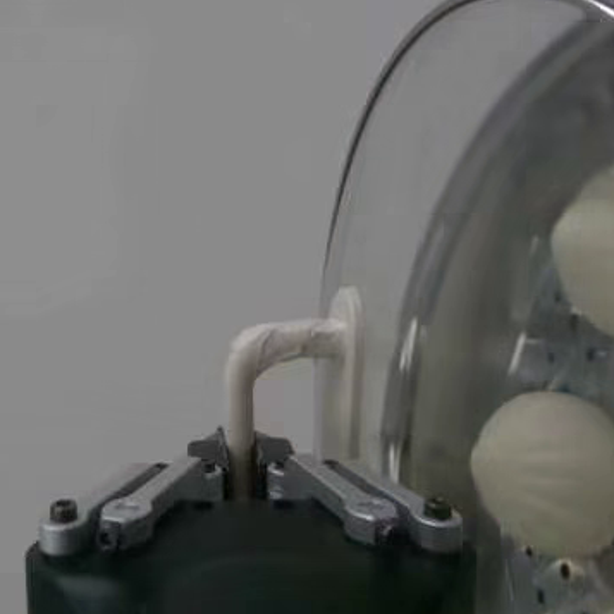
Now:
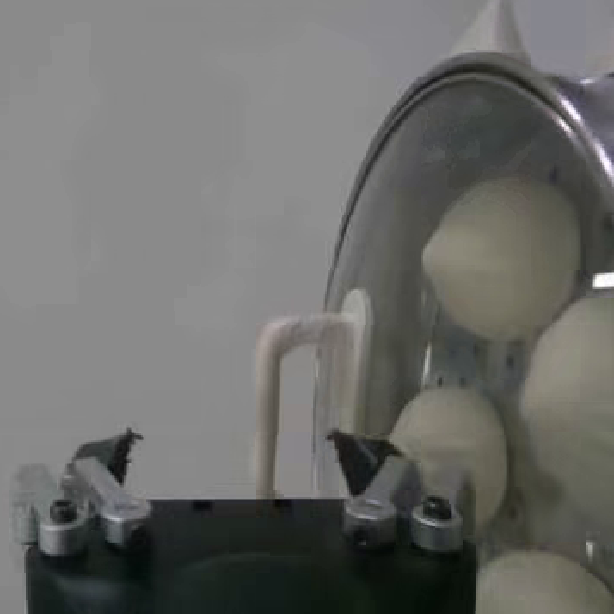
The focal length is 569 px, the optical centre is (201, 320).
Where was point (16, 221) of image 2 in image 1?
[41, 184]
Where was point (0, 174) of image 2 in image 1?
[26, 132]
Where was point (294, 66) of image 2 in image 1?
[354, 26]
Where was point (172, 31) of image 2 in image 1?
out of view
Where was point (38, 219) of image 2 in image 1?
[65, 183]
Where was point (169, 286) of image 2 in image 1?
[204, 262]
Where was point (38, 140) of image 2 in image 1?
[69, 96]
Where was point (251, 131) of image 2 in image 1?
[303, 96]
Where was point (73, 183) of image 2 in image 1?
[104, 145]
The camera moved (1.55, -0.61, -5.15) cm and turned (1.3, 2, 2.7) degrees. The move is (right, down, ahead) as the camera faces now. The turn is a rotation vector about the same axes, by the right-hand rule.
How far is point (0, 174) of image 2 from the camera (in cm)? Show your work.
In image 1: (26, 132)
Lens distortion: small
Without the rotation = (26, 132) rotated by (-1.3, -2, -2.7) degrees = (-3, 153)
Disparity in y = 153 - 174 = -21 px
Pixels from centre = 153 - 320 = -167 px
Depth = (focal length * move down - pixels from centre * move ahead) / disparity = (569 * (-0.61) - (-167) * (-5.15)) / (-21) = (-347.09 - 860.05) / (-21) = -1207.14 / (-21) = 57.5 cm
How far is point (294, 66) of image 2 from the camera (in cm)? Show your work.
In image 1: (354, 26)
Lens distortion: small
Without the rotation = (354, 26) rotated by (-1.3, -2, -2.7) degrees = (318, 38)
Disparity in y = 38 - 66 = -28 px
Pixels from centre = 38 - 320 = -282 px
Depth = (focal length * move down - pixels from centre * move ahead) / disparity = (569 * (-0.61) - (-282) * (-5.15)) / (-28) = (-347.09 - 1452.3) / (-28) = -1799.39 / (-28) = 64.3 cm
